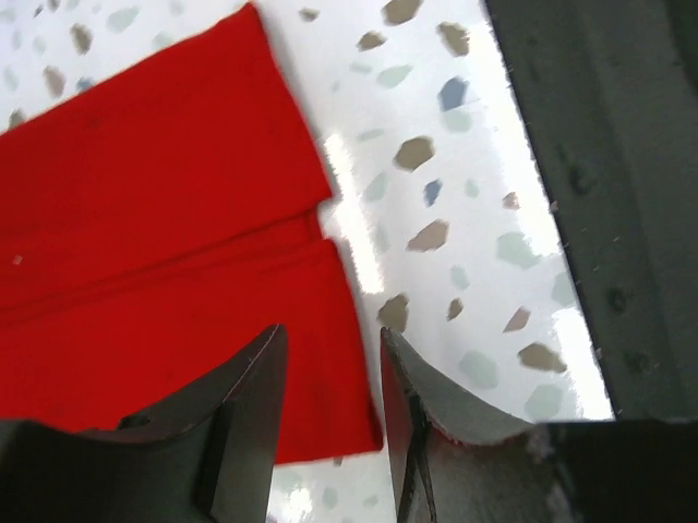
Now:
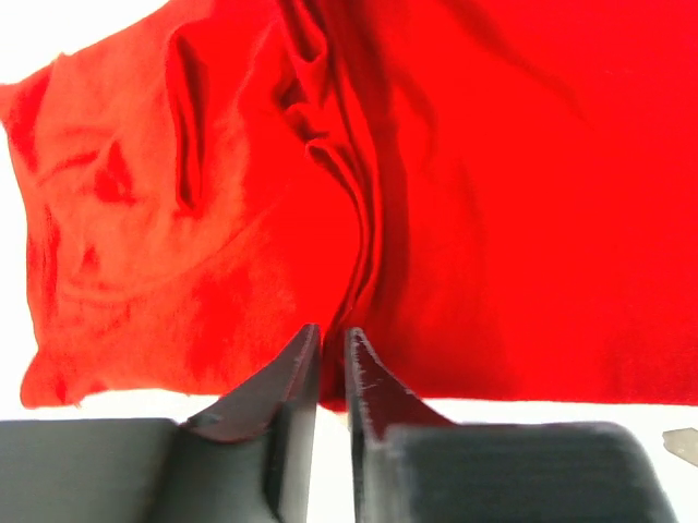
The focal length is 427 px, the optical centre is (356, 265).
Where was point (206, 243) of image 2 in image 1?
out of view
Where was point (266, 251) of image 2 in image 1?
out of view
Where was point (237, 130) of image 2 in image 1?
out of view
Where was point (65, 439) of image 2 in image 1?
on the gripper
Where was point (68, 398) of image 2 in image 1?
out of view
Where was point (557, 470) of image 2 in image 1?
on the gripper
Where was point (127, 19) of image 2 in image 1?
out of view
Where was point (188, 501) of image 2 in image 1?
on the gripper
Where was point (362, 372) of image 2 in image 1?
on the gripper
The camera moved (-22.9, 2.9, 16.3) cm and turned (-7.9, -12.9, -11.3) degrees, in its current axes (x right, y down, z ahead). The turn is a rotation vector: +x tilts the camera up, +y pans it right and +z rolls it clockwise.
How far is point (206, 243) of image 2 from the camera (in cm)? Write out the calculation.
In image 1: out of view, so can't triangulate
Depth by eye ≈ 21.7 cm
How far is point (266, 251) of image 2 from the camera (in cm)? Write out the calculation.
In image 1: out of view, so can't triangulate
Depth by eye ≈ 19.5 cm
